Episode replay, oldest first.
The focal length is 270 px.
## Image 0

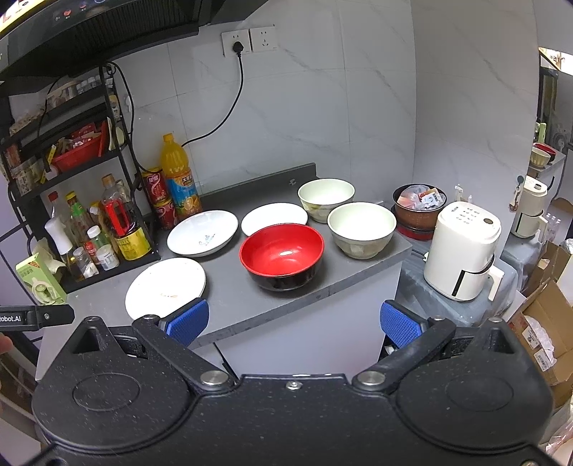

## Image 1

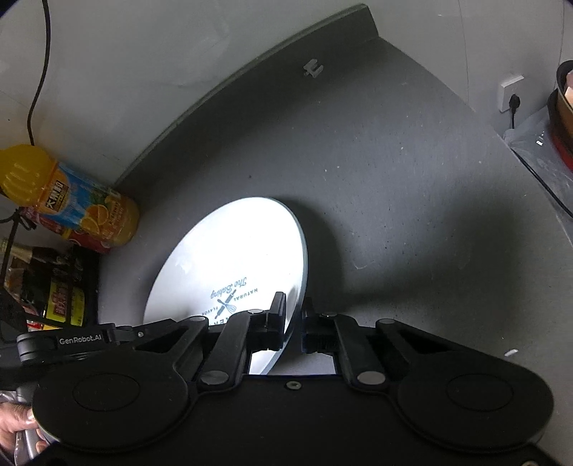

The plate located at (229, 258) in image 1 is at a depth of 20 cm.
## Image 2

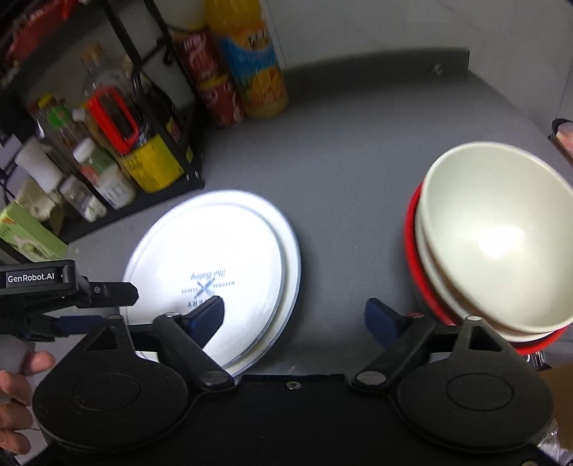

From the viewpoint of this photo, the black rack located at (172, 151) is 29 cm away.
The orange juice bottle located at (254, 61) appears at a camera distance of 32 cm.
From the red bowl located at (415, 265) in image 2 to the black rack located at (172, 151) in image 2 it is 30 cm.
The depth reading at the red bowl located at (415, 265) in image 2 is 16 cm.
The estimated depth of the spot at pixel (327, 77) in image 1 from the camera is 26 cm.
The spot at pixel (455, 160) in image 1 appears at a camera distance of 17 cm.
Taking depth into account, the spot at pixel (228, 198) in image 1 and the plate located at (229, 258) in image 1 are 9 cm apart.
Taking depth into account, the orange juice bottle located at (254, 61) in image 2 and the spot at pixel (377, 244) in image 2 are 31 cm apart.
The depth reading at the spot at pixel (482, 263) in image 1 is 14 cm.
